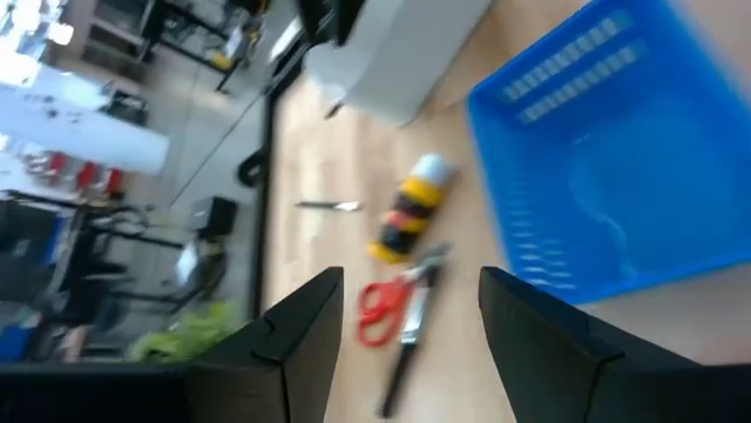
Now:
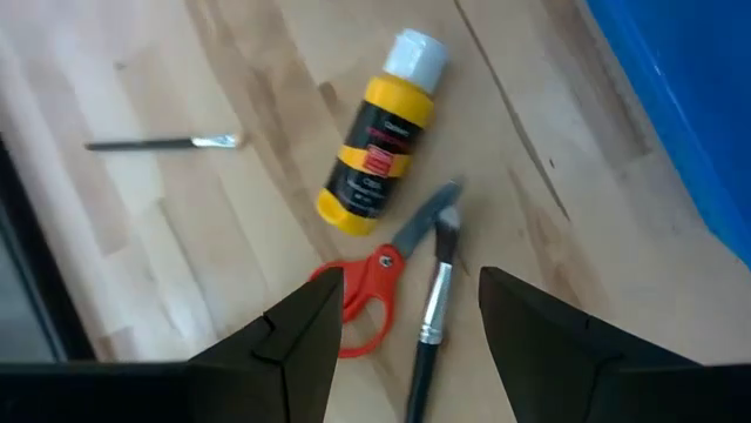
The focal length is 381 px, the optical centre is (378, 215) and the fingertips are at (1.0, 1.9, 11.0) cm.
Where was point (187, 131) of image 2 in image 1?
[339, 199]
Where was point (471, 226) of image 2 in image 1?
[447, 272]
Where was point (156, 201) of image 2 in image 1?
[315, 237]
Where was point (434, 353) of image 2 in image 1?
[412, 351]
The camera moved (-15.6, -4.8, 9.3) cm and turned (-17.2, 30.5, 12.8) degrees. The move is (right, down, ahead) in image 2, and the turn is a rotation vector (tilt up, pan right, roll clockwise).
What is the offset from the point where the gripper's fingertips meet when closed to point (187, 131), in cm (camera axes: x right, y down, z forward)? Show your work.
In image 1: (339, 199)
Lens distortion: small
Without the rotation = (339, 199) rotated by (17.2, -30.5, -12.8) degrees = (67, 98)
Disparity in x = 67 - 187 = -120 px
Pixels from centre = 67 - 378 = -311 px
Depth = (focal length * move right - pixels from centre * move ahead) / disparity = (381 * (-15.6) - (-311) * 9.3) / (-120) = (-5943.6 - (-2892.3)) / (-120) = -3051.3 / (-120) = 25.4 cm
Right of the camera: about -12.9 cm
Down from the camera: about -5.6 cm
Offset = (right, down, depth) - fingertips = (-12.9, -5.6, 25.4) - (1.0, 1.9, 11.0) = (-13.9, -7.5, 14.4) cm
If I closed now, would that point be between the fingertips? no
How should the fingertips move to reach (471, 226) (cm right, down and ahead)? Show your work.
In image 1: (447, 272)
Lens distortion: small
Without the rotation = (447, 272) rotated by (17.2, -30.5, -12.8) degrees = (236, 161)
Disparity in x = 236 - 471 = -235 px
Pixels from centre = 236 - 378 = -142 px
Depth = (focal length * move right - pixels from centre * move ahead) / disparity = (381 * (-15.6) - (-142) * 9.3) / (-235) = (-5943.6 - (-1320.6)) / (-235) = -4623 / (-235) = 19.7 cm
Right of the camera = (x - centre x) * depth / focal length = (471 - 378) * 19.7 / 381 = 4.8 cm
Down from the camera = (y - centre y) * depth / focal length = (226 - 215) * 19.7 / 381 = 0.6 cm
Offset = (right, down, depth) - fingertips = (4.8, 0.6, 19.7) - (1.0, 1.9, 11.0) = (3.8, -1.3, 8.7) cm
If I closed now, would that point be between the fingertips? no
